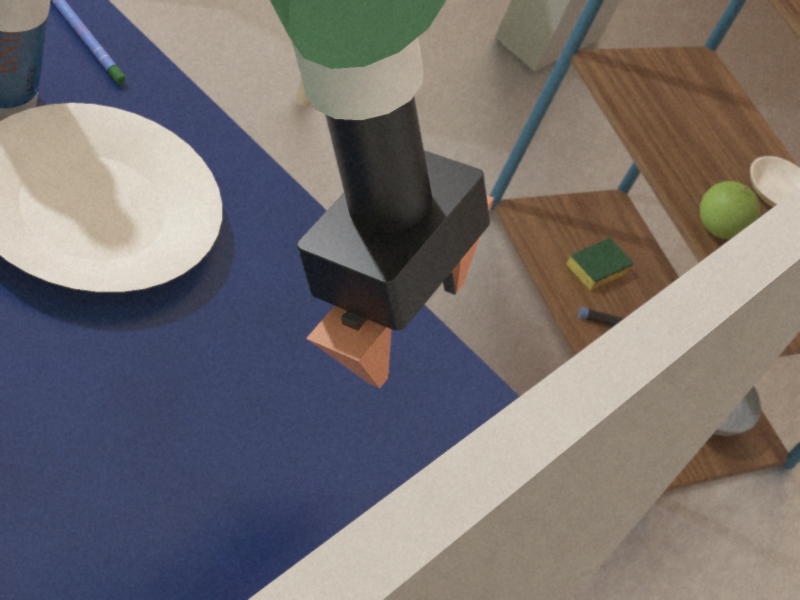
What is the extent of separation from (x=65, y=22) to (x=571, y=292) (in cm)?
114.4

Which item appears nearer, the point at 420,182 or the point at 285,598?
the point at 285,598

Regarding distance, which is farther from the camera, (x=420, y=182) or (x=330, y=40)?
(x=420, y=182)

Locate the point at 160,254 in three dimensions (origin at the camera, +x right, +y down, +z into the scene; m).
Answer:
(-0.147, -0.028, 0.809)

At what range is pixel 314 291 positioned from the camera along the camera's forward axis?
639mm

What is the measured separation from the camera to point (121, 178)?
2.781ft

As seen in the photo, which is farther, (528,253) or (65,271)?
(528,253)

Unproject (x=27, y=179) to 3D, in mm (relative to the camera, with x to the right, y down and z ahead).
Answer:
(-232, -75, 823)

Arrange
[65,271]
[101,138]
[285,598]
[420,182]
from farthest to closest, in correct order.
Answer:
[101,138], [65,271], [420,182], [285,598]

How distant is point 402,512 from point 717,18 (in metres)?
2.413

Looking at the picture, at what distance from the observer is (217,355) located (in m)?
0.786

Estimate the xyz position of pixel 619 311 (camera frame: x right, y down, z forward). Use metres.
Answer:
(0.325, 0.017, 1.955)

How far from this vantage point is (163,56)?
94.0 centimetres

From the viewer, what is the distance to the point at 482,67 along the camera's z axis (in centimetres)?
225.6

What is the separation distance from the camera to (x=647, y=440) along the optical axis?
51.3cm

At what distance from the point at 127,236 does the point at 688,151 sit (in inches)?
42.79

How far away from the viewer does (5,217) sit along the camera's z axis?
0.791m

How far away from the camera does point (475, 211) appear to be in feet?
2.103

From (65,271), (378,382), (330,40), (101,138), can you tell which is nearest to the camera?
(330,40)

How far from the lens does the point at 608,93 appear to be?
1.771 m

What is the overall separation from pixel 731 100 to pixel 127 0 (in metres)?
0.947

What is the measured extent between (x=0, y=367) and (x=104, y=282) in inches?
3.14

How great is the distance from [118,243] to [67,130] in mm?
93
